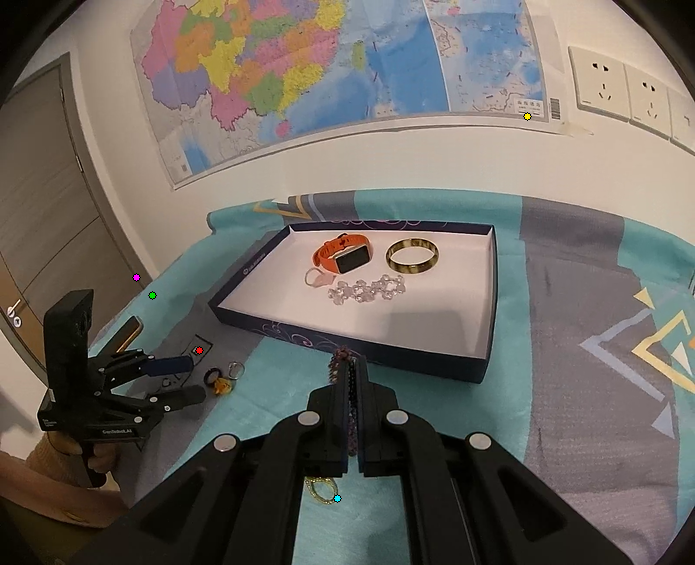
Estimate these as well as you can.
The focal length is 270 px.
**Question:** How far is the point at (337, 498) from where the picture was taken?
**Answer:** 5.4in.

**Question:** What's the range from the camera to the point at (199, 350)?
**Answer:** That's 10.9in.

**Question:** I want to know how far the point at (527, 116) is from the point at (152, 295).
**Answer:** 27.1in or so.

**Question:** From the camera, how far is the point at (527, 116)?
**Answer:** 8.5in, roughly.

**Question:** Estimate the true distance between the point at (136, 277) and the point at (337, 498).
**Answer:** My estimate is 61.6in.

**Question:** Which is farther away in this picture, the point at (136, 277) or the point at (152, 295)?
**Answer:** It would be the point at (136, 277).

